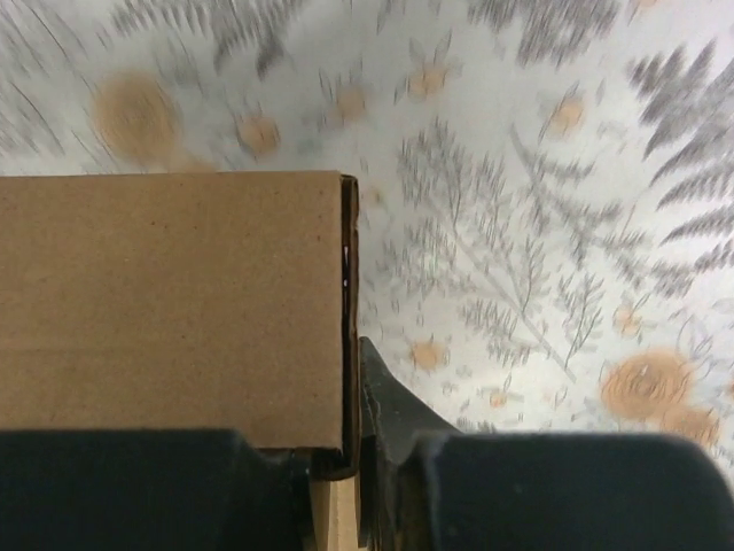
the spot at (299, 125) → the spot at (164, 78) length (centimeters):
6.3
the spot at (505, 160) z distance from camera (centimeters):
22.7
foreground pick, the spot at (514, 184) vs the spot at (23, 308):
spot at (23, 308)
depth at the spot at (525, 141) (centimeters):
22.3
depth to the spot at (493, 374) (centimeters):
27.0
